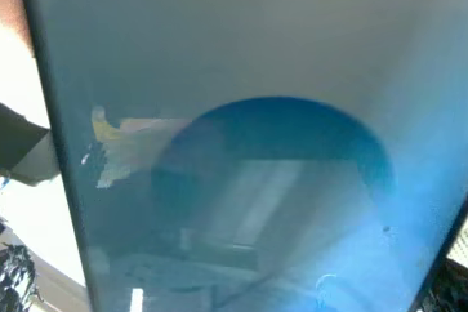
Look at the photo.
Measure how far the phone near (294,44) sits above or below the gripper's centerline in the wrist view. In cm, please. Answer: up 5.6
From the jaws, how far left or right is the phone near (294,44), in cm? Answer: right 1.0
